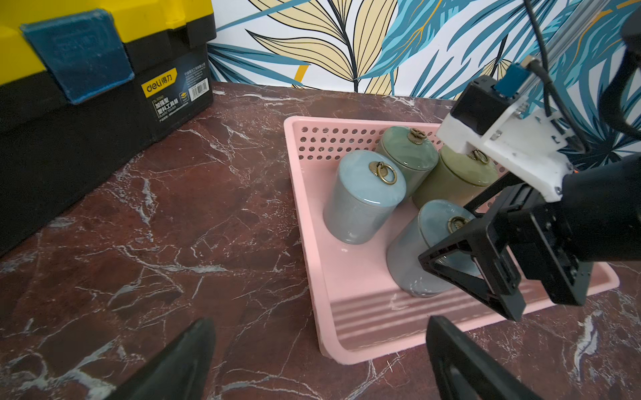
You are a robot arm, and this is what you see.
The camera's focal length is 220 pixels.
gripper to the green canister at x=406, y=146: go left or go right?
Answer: right
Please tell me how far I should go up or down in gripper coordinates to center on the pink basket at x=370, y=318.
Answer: Down by 135 mm.
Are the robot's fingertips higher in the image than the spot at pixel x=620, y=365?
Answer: Yes.
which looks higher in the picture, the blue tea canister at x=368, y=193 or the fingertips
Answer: The blue tea canister at x=368, y=193.
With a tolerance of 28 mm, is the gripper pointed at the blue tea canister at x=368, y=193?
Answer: No.
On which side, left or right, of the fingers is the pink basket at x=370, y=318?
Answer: right
